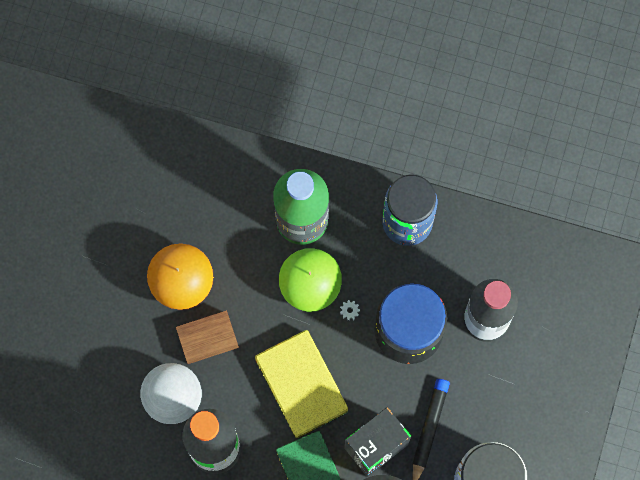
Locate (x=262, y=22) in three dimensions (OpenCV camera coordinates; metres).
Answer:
(-0.090, -0.342, 3.217)

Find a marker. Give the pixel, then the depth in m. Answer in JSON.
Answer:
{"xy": [429, 427], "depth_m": 2.425}

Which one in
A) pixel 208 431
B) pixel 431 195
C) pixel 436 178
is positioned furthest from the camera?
pixel 436 178

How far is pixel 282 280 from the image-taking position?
2.426m

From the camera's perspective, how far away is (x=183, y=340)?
2441 mm

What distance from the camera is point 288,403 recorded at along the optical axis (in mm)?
2423

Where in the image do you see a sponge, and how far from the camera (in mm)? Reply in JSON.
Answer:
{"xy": [301, 384], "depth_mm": 2428}

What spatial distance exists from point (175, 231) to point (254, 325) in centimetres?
15.1

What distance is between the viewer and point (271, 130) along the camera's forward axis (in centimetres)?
318.0

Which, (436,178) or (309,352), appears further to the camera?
(436,178)

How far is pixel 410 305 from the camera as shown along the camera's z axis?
2.366 metres

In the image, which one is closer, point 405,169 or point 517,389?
point 517,389

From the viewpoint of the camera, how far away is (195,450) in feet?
7.481

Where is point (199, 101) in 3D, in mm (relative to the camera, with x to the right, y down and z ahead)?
(-188, -216, 3190)

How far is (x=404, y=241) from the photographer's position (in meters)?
2.460

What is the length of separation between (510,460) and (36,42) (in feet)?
4.037

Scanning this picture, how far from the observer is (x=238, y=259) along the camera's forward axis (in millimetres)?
2485

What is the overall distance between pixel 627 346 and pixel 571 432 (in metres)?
0.125

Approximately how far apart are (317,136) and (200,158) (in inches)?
26.94
